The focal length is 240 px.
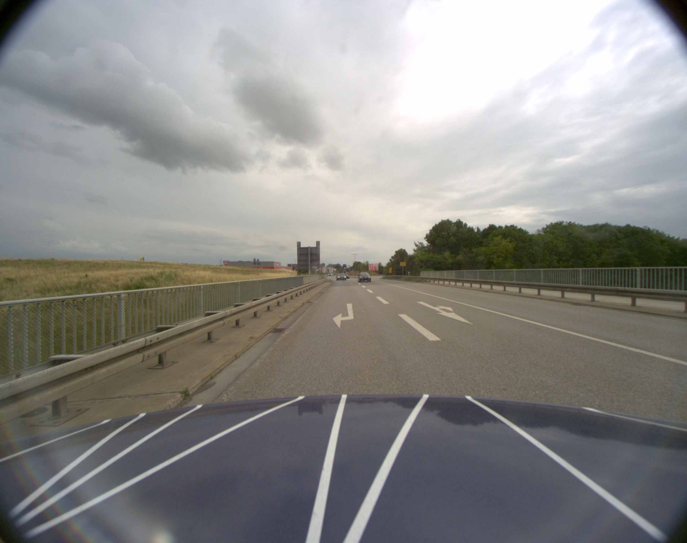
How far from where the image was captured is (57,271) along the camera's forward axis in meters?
41.2

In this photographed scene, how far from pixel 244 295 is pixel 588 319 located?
11.1 meters

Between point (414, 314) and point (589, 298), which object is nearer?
point (414, 314)

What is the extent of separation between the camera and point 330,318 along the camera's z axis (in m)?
8.75

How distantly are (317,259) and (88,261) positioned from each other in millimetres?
52345

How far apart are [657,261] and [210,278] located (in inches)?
2832

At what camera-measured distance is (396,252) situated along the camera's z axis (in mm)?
70615

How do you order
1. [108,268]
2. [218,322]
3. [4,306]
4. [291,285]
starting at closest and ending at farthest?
[218,322] < [291,285] < [4,306] < [108,268]

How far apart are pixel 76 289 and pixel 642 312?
53.1m

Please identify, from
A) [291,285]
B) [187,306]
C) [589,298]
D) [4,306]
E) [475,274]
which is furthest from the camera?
[4,306]

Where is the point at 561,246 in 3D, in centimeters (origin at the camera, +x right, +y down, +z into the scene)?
(3264, -417, 3634)

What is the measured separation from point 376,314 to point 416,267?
123ft

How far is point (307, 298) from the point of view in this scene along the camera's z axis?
14.4 meters

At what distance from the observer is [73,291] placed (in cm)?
3200

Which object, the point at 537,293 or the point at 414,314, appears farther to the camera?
the point at 537,293

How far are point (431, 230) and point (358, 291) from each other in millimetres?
43694

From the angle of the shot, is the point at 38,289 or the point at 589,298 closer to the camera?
the point at 589,298

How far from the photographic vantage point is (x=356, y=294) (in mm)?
15826

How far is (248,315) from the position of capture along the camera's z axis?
6355 millimetres

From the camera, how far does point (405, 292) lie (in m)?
16.4

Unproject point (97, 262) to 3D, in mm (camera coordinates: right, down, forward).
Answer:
(-52286, -2366, 50953)

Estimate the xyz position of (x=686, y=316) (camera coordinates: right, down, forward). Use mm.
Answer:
(9608, 1204, 6789)

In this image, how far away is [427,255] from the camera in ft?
154
